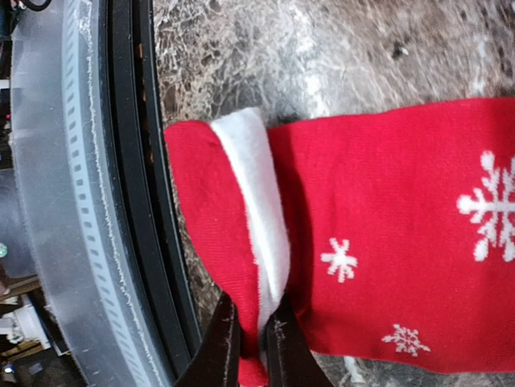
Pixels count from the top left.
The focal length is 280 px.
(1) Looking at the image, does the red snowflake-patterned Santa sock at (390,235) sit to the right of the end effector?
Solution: yes
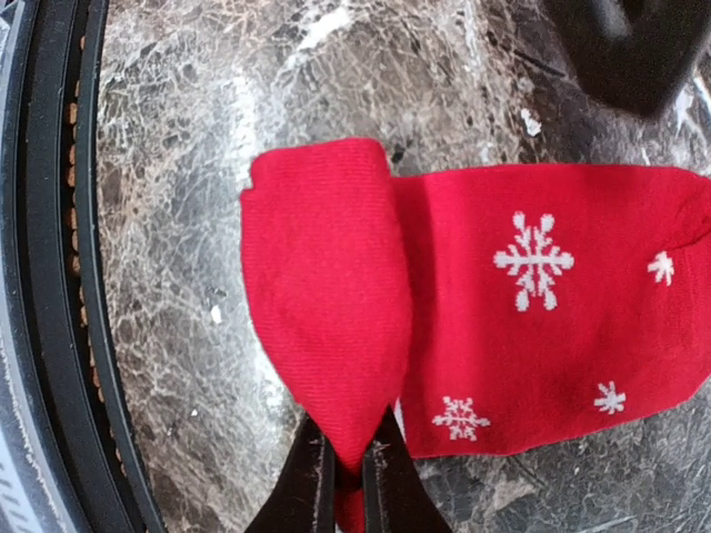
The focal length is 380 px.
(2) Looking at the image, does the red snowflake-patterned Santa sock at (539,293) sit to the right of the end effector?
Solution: yes
